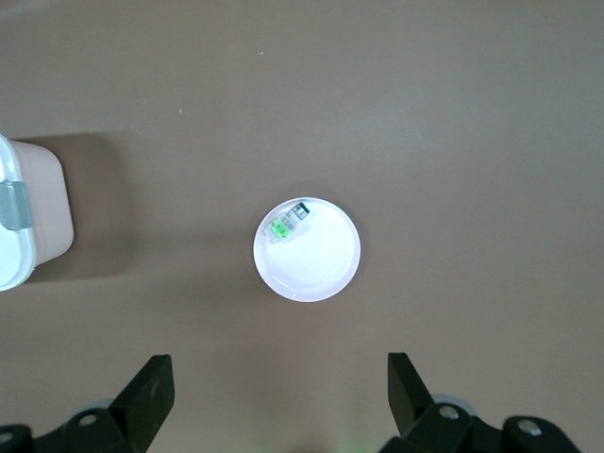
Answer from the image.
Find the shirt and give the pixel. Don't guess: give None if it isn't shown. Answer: None
Locate the green-and-silver switch and estimate the distance from the camera (centimetres). Don't guess: give None if it isn't shown. Answer: (286,223), 62 centimetres
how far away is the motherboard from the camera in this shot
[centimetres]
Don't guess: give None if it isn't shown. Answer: None
